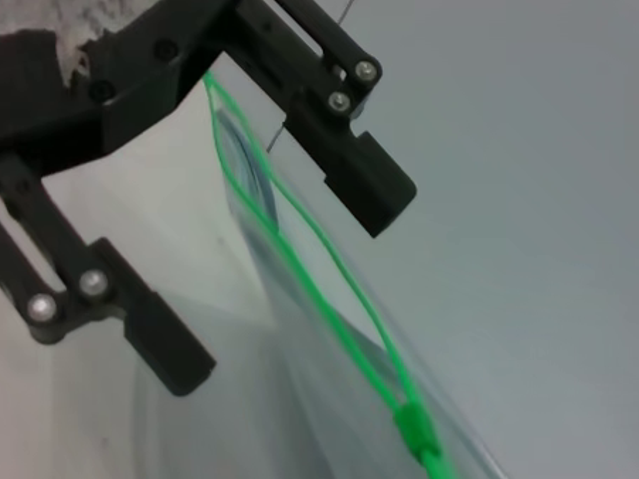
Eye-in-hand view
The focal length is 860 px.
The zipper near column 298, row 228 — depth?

The depth is 538mm.

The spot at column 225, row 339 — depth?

The depth is 407mm.

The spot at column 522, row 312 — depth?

The depth is 454mm.

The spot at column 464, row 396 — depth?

The depth is 484mm.

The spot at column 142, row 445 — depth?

The depth is 334mm.

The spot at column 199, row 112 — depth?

The depth is 588mm.

